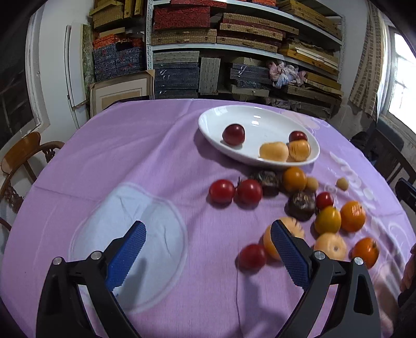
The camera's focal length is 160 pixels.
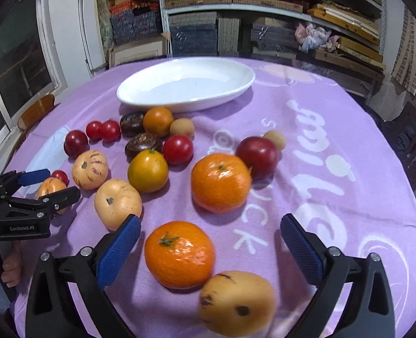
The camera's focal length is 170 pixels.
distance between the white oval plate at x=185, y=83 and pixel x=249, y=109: 15.5 centimetres.
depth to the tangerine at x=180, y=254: 8.5 centimetres.
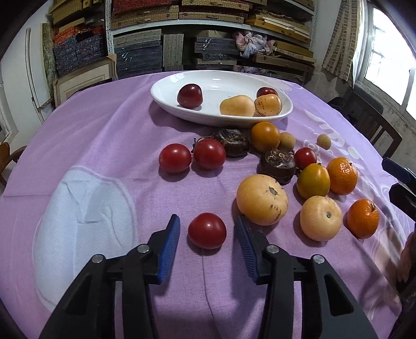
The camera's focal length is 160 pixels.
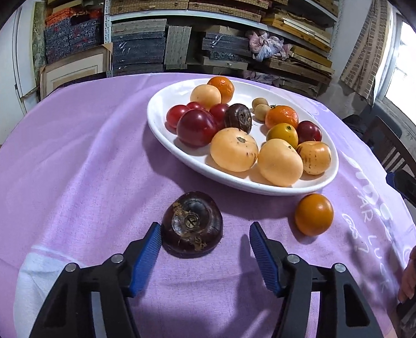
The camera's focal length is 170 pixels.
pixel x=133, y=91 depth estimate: 30.8 centimetres.
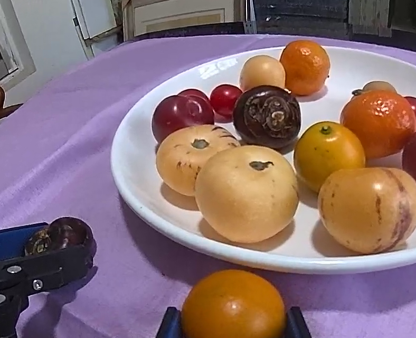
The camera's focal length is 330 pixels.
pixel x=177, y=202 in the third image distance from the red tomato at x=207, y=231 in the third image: 4.8 centimetres.
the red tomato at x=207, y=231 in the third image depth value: 10.3 centimetres.
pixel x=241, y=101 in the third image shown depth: 18.4 centimetres.
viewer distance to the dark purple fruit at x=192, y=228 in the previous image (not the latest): 10.6 centimetres.
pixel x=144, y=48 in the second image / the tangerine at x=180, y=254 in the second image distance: 156.6 centimetres.
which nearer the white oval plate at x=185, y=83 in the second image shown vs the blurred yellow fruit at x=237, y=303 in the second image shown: The blurred yellow fruit.
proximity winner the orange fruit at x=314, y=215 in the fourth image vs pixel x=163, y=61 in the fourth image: The orange fruit at x=314, y=215 in the fourth image.
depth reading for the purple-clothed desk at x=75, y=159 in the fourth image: 16.0 centimetres.
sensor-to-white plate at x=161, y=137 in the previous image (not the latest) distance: 14.1 centimetres.
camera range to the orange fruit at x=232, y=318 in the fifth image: 9.8 centimetres.
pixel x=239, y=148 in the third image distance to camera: 17.1 centimetres.
